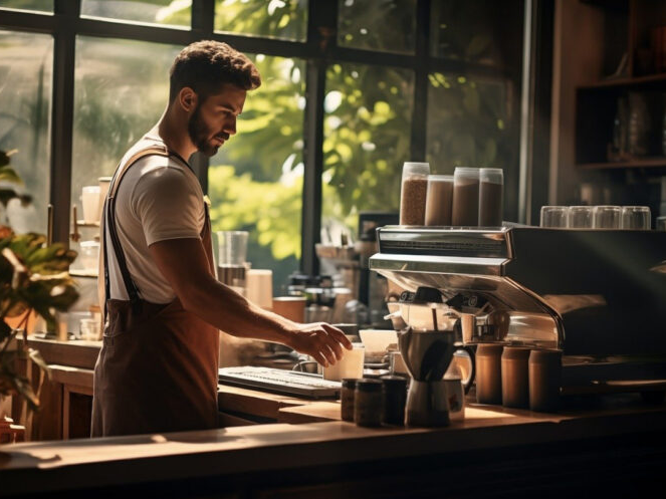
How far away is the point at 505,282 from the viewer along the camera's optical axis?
271 cm

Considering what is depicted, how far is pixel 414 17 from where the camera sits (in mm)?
6148

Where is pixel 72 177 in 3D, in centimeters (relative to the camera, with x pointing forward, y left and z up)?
(512, 118, 33)

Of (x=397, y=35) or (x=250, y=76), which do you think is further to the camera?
(x=397, y=35)

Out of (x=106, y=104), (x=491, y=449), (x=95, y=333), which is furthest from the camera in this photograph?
(x=106, y=104)

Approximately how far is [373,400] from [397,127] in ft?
13.0

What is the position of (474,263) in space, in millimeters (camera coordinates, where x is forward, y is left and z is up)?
(2739, -344, -34)

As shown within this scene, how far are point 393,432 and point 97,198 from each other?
2.51 m

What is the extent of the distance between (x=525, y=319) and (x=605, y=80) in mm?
3627

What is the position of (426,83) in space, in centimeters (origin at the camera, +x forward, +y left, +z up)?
(618, -51, 91)

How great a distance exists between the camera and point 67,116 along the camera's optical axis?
200 inches

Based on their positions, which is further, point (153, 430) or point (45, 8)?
point (45, 8)

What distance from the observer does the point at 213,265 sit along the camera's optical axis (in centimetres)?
290

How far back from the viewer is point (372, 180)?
616 centimetres

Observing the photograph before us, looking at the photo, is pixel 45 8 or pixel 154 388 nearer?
pixel 154 388

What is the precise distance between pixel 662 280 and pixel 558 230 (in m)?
0.41

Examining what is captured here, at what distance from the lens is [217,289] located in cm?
251

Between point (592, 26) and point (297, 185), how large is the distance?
6.28 ft

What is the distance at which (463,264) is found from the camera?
2.78m

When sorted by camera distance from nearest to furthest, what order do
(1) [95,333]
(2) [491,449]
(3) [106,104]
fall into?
1. (2) [491,449]
2. (1) [95,333]
3. (3) [106,104]

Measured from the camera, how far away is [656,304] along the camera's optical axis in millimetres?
2989

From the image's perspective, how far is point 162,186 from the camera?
253 cm

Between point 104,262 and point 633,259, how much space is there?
1356 mm
